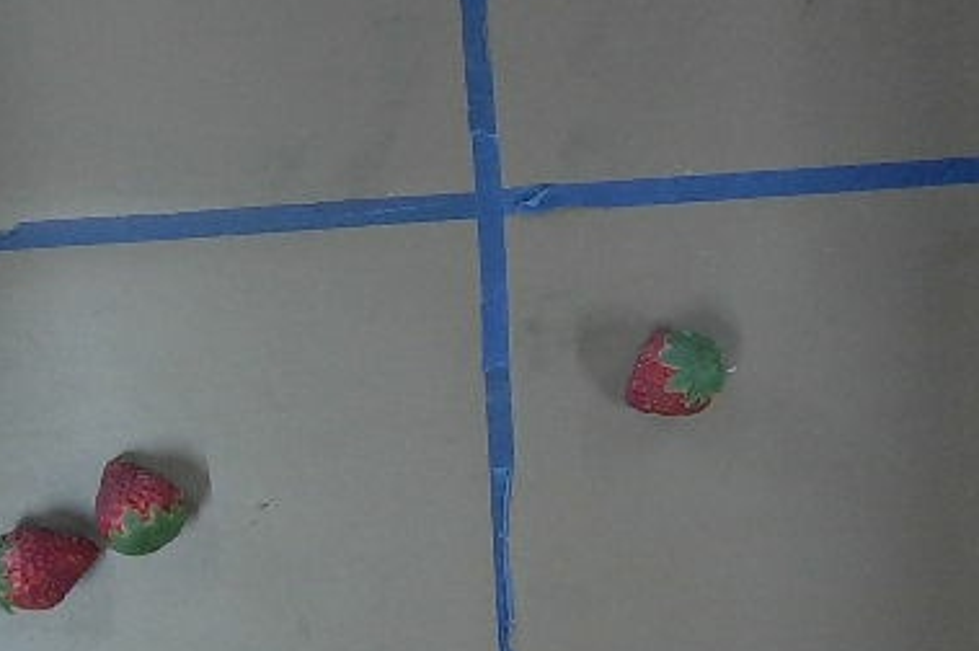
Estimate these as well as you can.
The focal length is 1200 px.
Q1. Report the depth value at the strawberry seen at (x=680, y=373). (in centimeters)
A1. 43.1

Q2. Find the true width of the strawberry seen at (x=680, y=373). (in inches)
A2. 1.2

